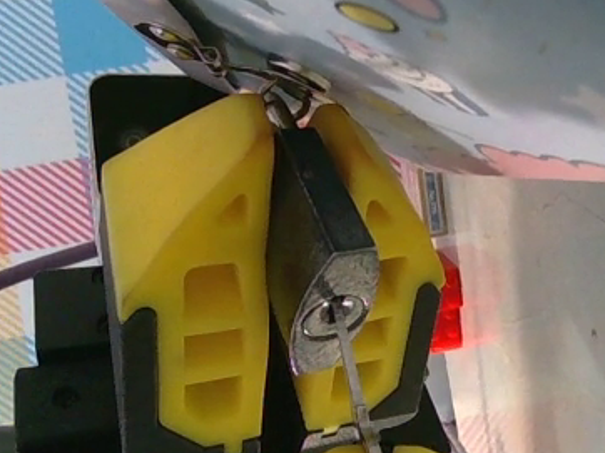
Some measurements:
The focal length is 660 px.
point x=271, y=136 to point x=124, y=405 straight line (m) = 0.051
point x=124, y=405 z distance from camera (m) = 0.111
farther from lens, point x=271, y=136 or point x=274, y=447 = point x=274, y=447
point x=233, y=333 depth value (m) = 0.114
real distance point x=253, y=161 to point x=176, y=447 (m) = 0.055
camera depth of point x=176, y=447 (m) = 0.119
